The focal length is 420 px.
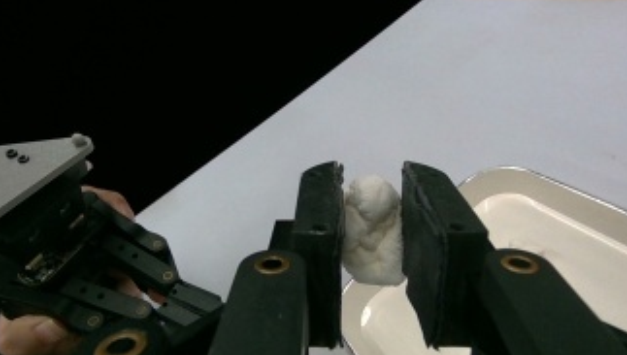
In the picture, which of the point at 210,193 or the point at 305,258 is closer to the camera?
the point at 305,258

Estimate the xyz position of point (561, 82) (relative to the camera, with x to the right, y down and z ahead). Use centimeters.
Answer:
(19.4, -7.4, 31.7)

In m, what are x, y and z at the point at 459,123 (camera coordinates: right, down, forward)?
(0.122, -0.046, 0.346)

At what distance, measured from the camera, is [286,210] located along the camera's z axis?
382 mm

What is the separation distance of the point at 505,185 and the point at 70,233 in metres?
0.252

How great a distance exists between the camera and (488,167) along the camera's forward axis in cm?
29.3

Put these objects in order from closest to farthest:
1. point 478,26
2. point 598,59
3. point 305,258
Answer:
point 305,258 < point 598,59 < point 478,26

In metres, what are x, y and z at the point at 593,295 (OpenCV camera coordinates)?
(0.134, 0.057, 0.195)

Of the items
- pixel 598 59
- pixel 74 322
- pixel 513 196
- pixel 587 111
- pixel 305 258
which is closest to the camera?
pixel 305 258

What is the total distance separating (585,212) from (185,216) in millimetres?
382

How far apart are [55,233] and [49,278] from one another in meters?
0.021

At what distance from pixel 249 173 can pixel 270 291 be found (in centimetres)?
40.8

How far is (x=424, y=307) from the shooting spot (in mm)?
82

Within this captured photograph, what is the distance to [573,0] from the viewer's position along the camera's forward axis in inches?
15.40

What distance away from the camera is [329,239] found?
77 millimetres

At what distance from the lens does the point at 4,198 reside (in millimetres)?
172

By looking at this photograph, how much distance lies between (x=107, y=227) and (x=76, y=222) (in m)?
0.018

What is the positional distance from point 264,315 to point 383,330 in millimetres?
200

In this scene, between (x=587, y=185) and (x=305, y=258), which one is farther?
(x=587, y=185)

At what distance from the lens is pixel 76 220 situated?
0.222 meters

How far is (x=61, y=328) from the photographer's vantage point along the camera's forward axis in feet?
0.700

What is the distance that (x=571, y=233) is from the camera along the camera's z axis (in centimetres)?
22.2

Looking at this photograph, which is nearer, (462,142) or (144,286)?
(144,286)
